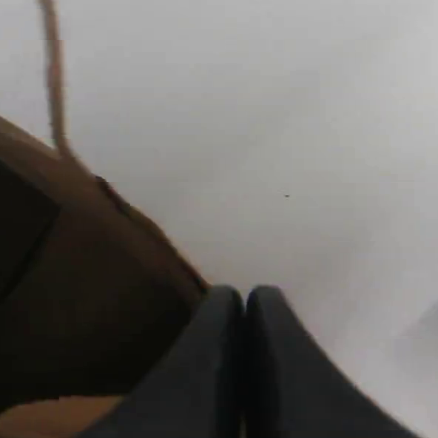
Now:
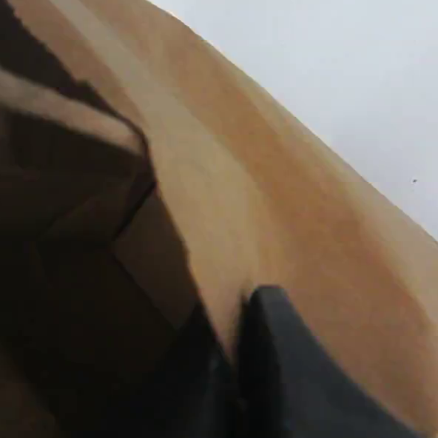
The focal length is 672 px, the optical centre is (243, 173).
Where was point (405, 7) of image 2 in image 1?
[336, 54]
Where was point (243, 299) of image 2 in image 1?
on the gripper
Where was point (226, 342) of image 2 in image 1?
on the gripper
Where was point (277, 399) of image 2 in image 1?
on the gripper
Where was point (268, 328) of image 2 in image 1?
on the gripper
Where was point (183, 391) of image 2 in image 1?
on the gripper
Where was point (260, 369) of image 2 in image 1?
on the gripper
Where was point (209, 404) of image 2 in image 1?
on the gripper
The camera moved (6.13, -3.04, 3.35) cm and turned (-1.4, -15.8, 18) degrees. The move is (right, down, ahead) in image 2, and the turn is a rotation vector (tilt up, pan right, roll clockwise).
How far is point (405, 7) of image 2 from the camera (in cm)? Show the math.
Same point in image 1: (336, 54)
Lens distortion: small
Corrected for the turn = (336, 54) rotated by (1.4, 15.8, -18) degrees = (486, -27)
Parallax in x = 486 - 405 = 81 px
Pixels from centre = 486 - 243 = 243 px
Depth = (focal length · move right - pixels from centre · move ahead) / parallax = (672 · 6.13 - 243 · 3.35) / 81 = (4119.36 - 814.05) / 81 = 3305.31 / 81 = 40.8 cm
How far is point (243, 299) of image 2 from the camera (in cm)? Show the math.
Same point in image 1: it moves with the camera, so can't triangulate
Depth ≈ 11.0 cm
